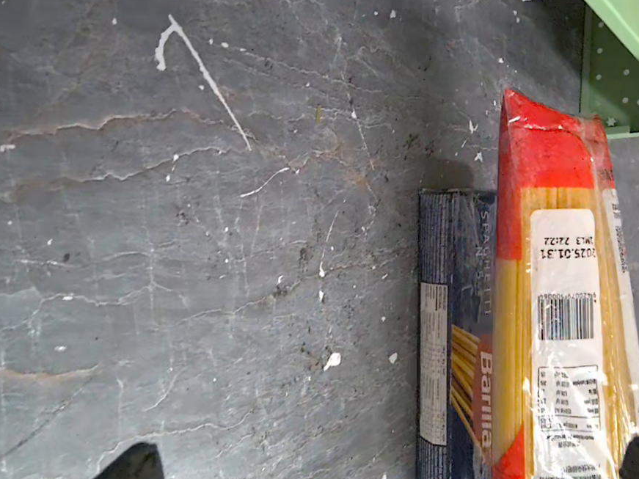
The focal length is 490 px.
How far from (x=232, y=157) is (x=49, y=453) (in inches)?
5.44

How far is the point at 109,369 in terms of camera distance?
23.2 cm

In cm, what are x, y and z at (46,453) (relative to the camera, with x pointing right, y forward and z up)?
(-10.4, 22.1, -7.7)

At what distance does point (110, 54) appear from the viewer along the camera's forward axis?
0.22 m

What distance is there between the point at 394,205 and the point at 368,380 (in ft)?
0.35

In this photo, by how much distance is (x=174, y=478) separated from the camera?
0.25m

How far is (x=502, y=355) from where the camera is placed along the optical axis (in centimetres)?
24.3

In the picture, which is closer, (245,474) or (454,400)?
(245,474)

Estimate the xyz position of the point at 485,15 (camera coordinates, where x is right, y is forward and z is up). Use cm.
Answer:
(14.2, 38.9, 17.9)

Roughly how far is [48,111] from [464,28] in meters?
0.30

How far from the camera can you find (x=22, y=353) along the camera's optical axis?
213 millimetres

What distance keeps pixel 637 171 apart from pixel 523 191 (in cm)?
51.6

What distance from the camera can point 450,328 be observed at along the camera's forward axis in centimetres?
32.7

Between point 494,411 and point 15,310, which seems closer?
point 15,310

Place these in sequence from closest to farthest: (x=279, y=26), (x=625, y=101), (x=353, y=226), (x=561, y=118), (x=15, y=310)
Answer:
(x=15, y=310) → (x=561, y=118) → (x=279, y=26) → (x=353, y=226) → (x=625, y=101)

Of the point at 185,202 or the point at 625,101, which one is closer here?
the point at 185,202

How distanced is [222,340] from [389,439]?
0.14 m

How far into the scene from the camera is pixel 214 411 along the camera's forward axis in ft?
0.86

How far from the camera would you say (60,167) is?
21.7 cm

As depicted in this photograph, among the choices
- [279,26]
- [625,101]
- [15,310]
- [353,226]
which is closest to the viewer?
[15,310]

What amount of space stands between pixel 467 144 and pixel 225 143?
0.21 m

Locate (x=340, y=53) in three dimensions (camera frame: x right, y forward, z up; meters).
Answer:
(0.015, 0.299, 0.109)

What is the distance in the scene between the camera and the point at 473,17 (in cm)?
38.0
